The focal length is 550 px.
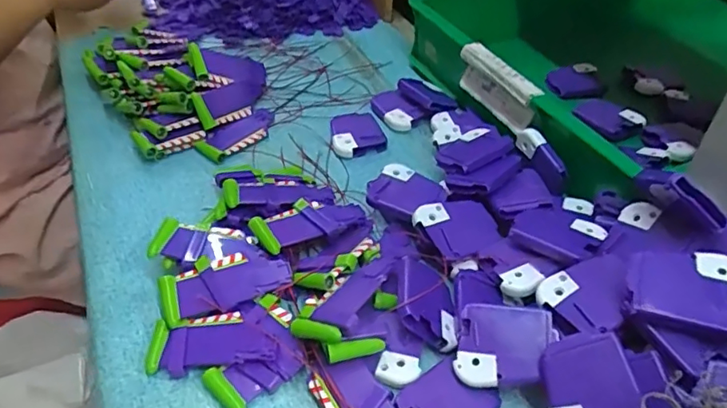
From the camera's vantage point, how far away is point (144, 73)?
578 millimetres

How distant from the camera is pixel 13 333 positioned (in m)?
0.778

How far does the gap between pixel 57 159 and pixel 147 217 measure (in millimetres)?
333

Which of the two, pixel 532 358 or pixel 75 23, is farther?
pixel 75 23

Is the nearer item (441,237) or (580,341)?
(580,341)

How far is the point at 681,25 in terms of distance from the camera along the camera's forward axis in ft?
2.655

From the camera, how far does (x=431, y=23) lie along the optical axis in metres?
0.613

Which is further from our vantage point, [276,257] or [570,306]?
[276,257]

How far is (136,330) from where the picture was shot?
391 millimetres

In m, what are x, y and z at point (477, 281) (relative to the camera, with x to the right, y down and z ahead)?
(0.083, 0.057, 0.405)

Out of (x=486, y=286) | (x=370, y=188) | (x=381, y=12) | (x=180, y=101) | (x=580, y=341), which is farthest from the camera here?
(x=381, y=12)

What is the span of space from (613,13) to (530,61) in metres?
0.159

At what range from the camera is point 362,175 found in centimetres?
52.2

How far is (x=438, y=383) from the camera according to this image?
354 mm

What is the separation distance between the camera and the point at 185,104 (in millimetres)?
541

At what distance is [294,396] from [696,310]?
0.246 m

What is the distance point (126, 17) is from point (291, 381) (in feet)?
2.141

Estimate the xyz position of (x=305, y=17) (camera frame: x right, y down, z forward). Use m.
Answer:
(-0.074, -0.238, 0.705)

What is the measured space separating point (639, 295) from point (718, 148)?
0.366ft

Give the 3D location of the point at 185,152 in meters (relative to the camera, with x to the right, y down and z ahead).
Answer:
(-0.173, -0.050, 0.540)

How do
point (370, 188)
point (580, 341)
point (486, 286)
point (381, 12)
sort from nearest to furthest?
point (580, 341) → point (486, 286) → point (370, 188) → point (381, 12)

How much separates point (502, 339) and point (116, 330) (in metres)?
0.267

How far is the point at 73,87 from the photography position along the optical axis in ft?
2.086
